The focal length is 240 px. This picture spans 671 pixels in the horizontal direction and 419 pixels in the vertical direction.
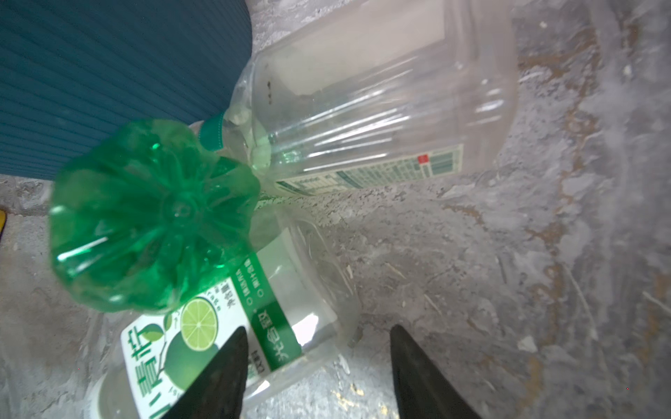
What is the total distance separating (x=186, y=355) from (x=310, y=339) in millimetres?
63

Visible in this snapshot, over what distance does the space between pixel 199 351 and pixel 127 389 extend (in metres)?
0.050

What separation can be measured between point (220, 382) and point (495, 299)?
0.360ft

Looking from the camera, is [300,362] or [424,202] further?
[424,202]

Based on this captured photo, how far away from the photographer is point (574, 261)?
0.304 ft

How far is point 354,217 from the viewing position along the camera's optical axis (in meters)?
0.130

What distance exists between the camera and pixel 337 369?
0.396 feet

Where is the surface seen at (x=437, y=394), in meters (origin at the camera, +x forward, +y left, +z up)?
(0.060, -0.031, -0.046)

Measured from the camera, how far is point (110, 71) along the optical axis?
0.358 feet

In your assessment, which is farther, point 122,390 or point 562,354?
point 122,390

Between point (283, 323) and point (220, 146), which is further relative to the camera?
point (220, 146)

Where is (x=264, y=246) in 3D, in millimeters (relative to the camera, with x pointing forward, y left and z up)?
(102, 24, -16)

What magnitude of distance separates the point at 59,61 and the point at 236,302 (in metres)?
0.118

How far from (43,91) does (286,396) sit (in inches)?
6.97

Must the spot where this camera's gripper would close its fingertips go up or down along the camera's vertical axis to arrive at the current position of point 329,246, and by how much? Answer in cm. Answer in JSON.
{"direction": "up", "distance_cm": 2.9}

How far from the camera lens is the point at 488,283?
4.02 inches

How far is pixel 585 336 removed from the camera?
0.088 meters

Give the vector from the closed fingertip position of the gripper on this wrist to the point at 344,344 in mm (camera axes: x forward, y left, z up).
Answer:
(27, -14, -17)

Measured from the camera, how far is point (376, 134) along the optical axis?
7.6 cm

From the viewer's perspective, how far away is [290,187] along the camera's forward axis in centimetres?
10.6

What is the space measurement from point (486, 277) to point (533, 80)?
0.285 ft

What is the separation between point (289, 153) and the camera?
0.297 ft

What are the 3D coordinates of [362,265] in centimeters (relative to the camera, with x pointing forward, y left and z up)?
(12.4, -2.3, -3.0)

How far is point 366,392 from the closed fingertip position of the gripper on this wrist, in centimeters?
4.7

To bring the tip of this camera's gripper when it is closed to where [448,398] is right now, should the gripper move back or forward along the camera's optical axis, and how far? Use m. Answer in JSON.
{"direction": "back", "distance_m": 0.035}
